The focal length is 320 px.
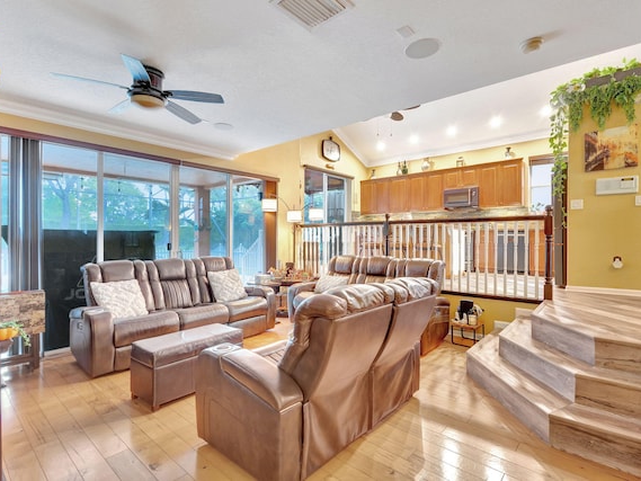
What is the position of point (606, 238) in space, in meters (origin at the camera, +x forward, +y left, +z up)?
(3.77, -3.42, 0.03)

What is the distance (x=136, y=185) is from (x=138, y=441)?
3528 millimetres

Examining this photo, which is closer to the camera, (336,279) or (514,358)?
(514,358)

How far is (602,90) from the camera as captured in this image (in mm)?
3746

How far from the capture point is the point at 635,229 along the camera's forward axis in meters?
3.62

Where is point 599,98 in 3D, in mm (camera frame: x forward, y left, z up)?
(3760, -3333, 1693)

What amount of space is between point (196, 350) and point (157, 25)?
96.0 inches

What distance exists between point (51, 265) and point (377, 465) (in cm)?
420

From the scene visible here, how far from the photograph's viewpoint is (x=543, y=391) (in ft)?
7.85

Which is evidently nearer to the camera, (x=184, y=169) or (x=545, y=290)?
(x=545, y=290)

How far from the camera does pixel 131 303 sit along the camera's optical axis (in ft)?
12.0

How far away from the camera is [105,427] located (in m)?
2.35

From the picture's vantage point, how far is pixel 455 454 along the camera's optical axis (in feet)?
6.55

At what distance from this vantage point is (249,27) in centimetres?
222

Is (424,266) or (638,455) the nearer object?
(638,455)

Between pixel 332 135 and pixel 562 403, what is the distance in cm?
673

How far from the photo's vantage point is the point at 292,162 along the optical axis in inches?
265

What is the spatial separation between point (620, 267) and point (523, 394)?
2550mm

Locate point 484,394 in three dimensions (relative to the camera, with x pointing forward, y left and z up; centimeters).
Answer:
(277, -143, -134)

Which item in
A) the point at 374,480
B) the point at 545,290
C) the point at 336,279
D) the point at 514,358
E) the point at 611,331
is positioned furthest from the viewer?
the point at 336,279

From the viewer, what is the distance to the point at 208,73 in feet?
9.41

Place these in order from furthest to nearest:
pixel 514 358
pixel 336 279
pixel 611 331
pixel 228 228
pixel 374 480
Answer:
pixel 228 228 → pixel 336 279 → pixel 514 358 → pixel 611 331 → pixel 374 480

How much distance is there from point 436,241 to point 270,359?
11.6 feet
